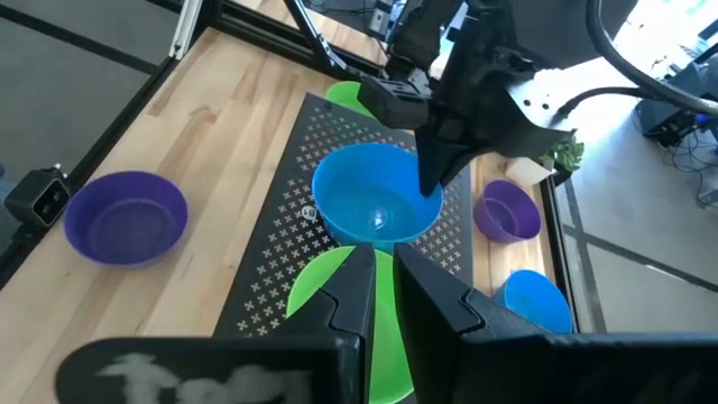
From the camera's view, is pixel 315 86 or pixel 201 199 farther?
pixel 315 86

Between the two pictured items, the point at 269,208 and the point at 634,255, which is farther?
the point at 634,255

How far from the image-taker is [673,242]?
94.69 inches

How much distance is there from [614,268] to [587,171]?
2.432ft

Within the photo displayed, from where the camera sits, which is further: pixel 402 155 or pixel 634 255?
pixel 634 255

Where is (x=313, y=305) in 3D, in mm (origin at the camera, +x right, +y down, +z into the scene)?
(-8, 20, 68)

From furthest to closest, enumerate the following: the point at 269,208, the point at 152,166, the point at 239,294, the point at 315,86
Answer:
the point at 315,86, the point at 152,166, the point at 269,208, the point at 239,294

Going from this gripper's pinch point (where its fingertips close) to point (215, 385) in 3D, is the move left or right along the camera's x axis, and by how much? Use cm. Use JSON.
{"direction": "left", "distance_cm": 2.5}

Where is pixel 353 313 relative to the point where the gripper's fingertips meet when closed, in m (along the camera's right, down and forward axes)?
(-0.011, 0.002, -0.044)

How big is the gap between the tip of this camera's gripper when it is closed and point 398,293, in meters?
0.01

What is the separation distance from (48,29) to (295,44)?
1.51 m

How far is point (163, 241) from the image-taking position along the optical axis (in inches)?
17.19

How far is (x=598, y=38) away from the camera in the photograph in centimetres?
18.2

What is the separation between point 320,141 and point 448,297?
0.35 m

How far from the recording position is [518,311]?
1.881 feet

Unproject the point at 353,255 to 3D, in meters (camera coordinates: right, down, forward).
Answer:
(-0.001, 0.014, 0.095)

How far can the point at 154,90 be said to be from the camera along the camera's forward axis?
1.796 feet

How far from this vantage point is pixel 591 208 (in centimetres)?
228.7

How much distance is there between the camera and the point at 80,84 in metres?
1.45

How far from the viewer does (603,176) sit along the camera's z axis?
253.1 cm

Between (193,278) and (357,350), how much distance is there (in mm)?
431

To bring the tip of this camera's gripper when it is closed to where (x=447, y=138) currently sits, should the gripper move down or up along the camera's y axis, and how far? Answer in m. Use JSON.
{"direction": "up", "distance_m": 0.069}

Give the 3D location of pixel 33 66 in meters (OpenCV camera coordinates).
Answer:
(-1.270, -0.523, 1.415)

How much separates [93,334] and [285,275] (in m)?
0.23

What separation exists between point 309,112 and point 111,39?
169.9cm

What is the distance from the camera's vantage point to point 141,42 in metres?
1.67

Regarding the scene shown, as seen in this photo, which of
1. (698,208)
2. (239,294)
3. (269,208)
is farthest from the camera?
(698,208)
